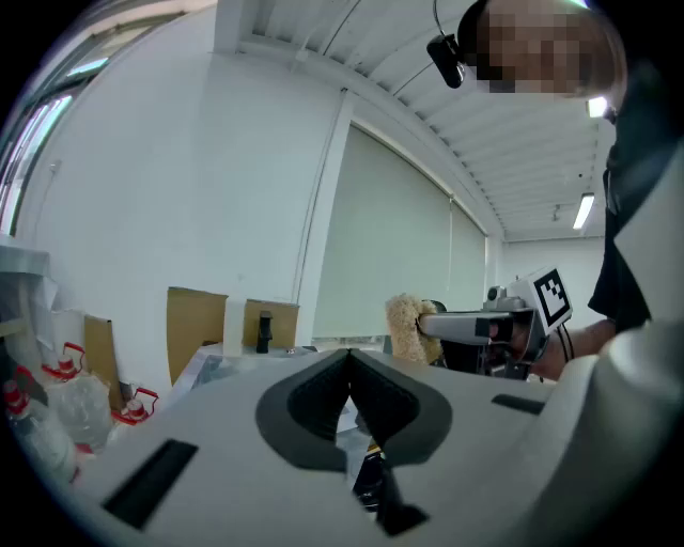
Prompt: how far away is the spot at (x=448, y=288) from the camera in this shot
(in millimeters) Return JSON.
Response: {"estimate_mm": 1884}

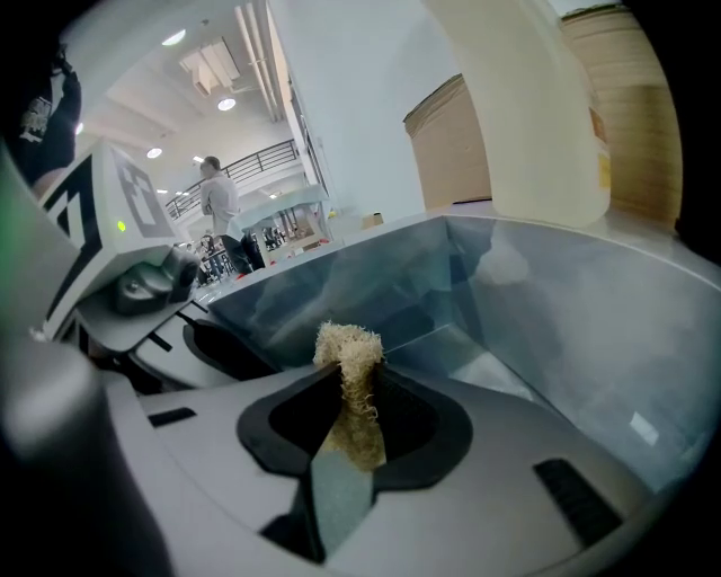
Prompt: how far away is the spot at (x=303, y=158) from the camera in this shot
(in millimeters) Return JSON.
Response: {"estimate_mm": 4021}

